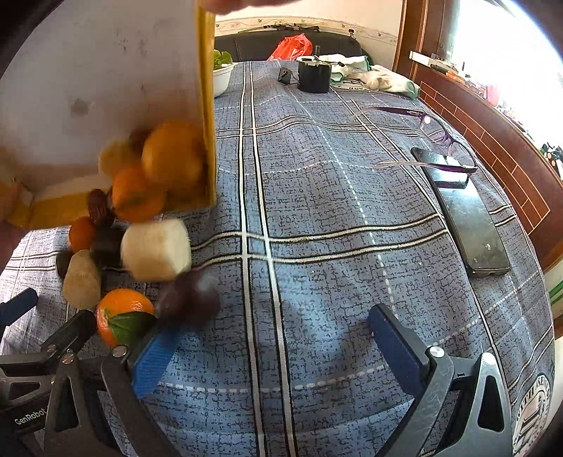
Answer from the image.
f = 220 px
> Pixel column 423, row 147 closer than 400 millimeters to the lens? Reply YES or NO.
YES
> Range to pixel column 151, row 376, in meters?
Roughly 0.061 meters
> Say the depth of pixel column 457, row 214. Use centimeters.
Roughly 14.4 centimeters
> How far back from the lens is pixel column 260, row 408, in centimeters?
Roughly 8.3 centimeters
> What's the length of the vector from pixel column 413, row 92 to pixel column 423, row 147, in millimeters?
Roughly 210 millimeters
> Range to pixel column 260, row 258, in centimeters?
Roughly 13.0 centimeters
